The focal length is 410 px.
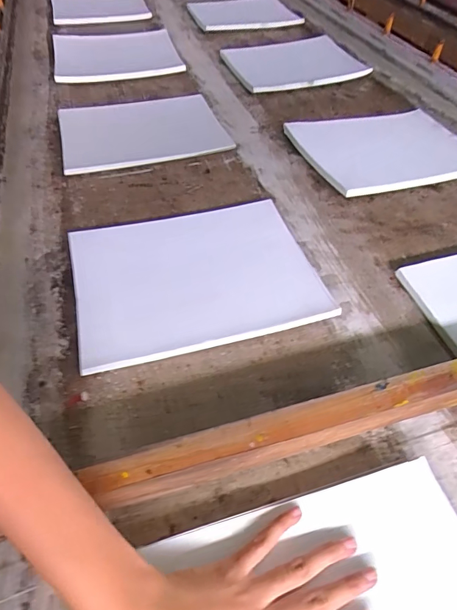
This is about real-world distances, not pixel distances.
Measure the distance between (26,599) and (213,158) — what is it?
60.5cm

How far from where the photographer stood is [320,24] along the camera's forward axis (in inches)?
46.35

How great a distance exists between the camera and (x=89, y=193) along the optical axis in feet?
1.995

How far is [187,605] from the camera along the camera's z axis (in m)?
0.254

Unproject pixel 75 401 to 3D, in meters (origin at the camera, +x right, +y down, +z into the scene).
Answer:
(-0.146, 0.092, 0.388)

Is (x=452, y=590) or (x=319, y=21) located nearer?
(x=452, y=590)

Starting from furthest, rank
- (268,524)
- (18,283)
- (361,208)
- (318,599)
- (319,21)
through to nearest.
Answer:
(319,21) > (361,208) > (18,283) > (268,524) > (318,599)

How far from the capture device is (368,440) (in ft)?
1.206

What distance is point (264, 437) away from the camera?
31.6 centimetres

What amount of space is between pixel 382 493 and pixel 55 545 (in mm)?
241

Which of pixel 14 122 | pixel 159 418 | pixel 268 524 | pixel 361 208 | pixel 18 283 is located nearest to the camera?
pixel 268 524

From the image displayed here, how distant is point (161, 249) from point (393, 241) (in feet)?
1.010

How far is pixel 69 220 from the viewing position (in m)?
0.570

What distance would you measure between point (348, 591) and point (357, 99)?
86.9cm

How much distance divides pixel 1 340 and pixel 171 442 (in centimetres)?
24.2

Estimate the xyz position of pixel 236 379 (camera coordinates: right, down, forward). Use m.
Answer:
(0.008, 0.075, 0.409)

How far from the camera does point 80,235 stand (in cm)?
52.1

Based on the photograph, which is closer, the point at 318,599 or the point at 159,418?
the point at 318,599

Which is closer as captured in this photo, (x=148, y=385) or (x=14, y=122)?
(x=148, y=385)

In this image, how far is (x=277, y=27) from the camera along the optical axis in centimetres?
118.6

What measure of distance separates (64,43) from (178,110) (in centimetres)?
54.0

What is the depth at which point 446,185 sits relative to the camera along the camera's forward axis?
631 millimetres

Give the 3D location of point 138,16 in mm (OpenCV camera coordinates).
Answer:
(-256, -815, 1150)
